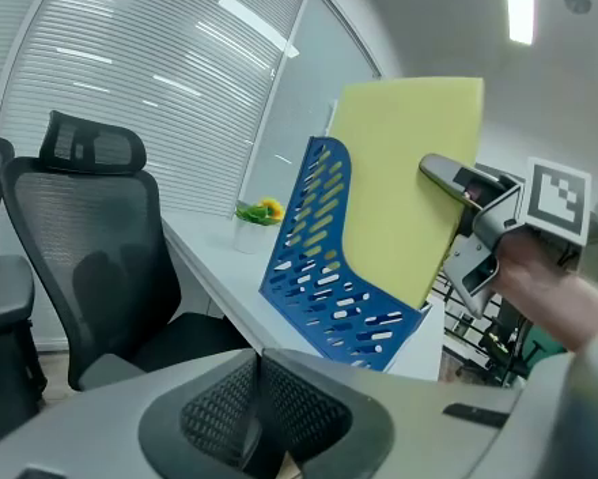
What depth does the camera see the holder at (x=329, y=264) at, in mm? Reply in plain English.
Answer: Around 290 mm.
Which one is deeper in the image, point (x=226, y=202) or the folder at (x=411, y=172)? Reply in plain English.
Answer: Point (x=226, y=202) is farther.
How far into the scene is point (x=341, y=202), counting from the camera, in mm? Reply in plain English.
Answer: Roughly 290 mm from the viewpoint.
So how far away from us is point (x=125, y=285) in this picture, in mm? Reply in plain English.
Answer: Depth: 440 mm.
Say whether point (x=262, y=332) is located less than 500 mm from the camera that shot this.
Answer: yes
